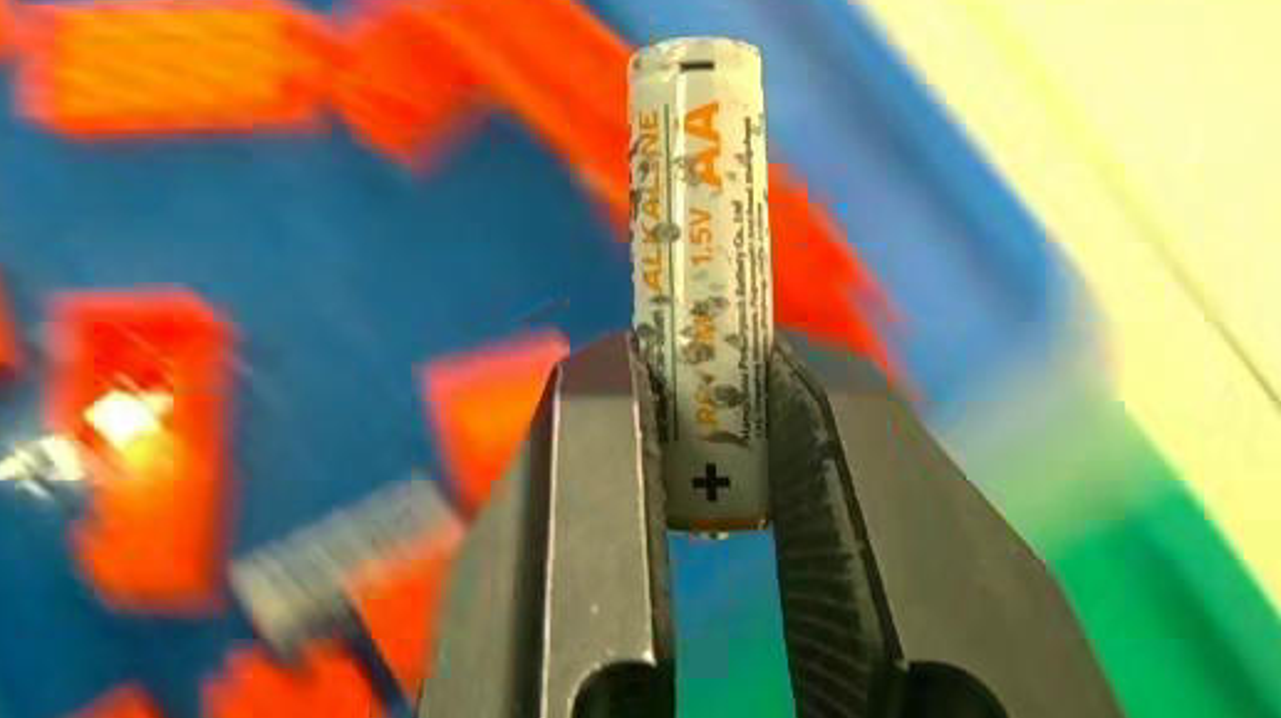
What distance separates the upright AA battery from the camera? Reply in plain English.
Along the camera's viewing axis, the upright AA battery is 96 millimetres out.
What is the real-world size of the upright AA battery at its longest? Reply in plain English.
Tip to tip, the upright AA battery measures about 51 millimetres.
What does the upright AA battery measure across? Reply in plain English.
The estimated width of the upright AA battery is 14 millimetres.
